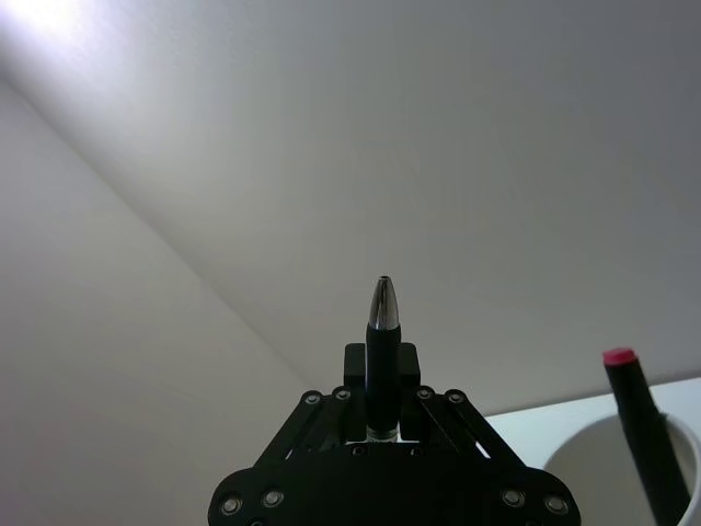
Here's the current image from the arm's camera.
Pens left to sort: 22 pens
Operator: Does the red-tipped marker near <635, 421> fall at a range of less than 0.1 m from the camera? Return a boolean.
Robot: False
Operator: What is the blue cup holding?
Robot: The cup is white, not blue; it holds a dark marker-like object.
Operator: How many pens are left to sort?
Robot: 22 pens
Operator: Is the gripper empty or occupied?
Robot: Occupied
Operator: Which has the larger depth value, the spot at <313, 155> or the spot at <244, 236>?
Robot: The spot at <244, 236>.
Operator: What distance separates the spot at <284, 313> from the red-tipped marker near <635, 421>, in meters?
Robot: 0.652 m.
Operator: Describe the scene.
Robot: A black gripper holds a pen with a silver tip pointing upward. At the lower right, a dark marker-like object with a red end leans in a white cup on a white surface. Plain, pale walls fill the background.
